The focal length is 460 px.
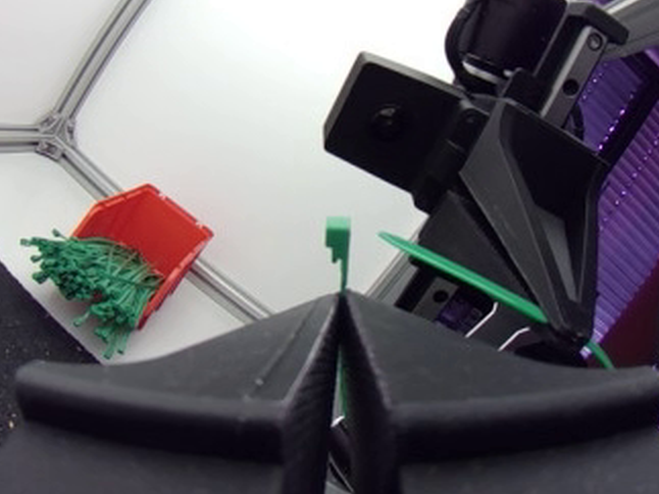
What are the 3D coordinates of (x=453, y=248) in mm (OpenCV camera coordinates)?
(41, 1, 150)

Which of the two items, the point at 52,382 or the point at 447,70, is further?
the point at 447,70

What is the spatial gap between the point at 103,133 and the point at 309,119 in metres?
0.422

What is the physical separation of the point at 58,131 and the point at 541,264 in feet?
3.087

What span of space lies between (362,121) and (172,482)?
164 mm

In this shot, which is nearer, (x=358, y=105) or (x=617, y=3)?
(x=358, y=105)

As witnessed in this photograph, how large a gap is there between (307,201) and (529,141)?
0.695 m

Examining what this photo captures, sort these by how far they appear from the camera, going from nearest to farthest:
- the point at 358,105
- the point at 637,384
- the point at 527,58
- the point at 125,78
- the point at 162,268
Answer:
1. the point at 637,384
2. the point at 358,105
3. the point at 527,58
4. the point at 162,268
5. the point at 125,78

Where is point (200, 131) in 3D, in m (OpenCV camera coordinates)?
(-0.239, -0.208, 0.814)

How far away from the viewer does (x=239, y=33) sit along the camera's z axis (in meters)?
0.769

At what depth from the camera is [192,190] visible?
0.840m

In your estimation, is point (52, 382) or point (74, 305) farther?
point (74, 305)

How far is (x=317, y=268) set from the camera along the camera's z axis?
85.3 cm

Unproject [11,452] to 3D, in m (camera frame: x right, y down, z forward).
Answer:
(-0.033, 0.023, 0.037)

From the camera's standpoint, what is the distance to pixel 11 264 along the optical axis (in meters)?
0.501

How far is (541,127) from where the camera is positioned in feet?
0.463

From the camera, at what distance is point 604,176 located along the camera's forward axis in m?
0.145

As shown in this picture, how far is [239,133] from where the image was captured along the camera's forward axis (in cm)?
81.0

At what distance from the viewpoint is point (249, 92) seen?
31.18 inches

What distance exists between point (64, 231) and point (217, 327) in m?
0.300

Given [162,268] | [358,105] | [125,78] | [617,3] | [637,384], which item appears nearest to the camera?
[637,384]

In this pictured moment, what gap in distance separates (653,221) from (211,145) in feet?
8.916

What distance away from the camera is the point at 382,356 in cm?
6.4
